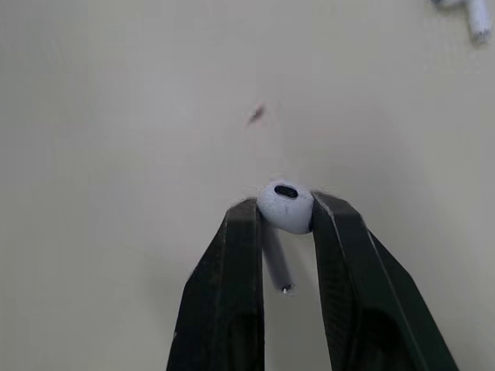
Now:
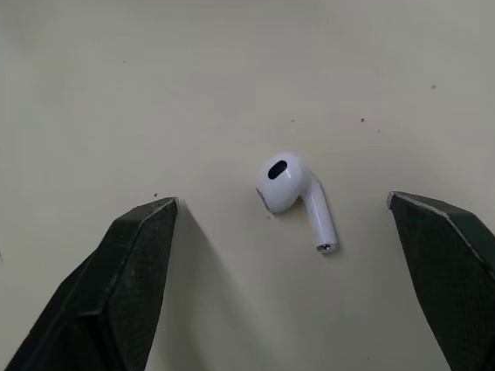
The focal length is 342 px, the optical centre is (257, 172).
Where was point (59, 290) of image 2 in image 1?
on the gripper
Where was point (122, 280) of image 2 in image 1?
on the gripper
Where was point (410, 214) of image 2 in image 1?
on the gripper
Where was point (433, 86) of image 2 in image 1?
out of view
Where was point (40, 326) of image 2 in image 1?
on the gripper
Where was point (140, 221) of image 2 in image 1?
on the gripper
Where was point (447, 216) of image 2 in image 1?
on the gripper
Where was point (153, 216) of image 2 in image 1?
on the gripper
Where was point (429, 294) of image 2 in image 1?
on the gripper
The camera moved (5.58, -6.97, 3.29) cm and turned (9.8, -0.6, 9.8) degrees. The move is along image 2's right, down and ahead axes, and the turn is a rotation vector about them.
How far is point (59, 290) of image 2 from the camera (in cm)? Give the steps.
In image 1: it moves with the camera, so can't triangulate
Depth: about 6.2 cm
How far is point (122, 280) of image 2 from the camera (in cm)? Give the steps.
In image 1: it moves with the camera, so can't triangulate
Depth: about 6.3 cm
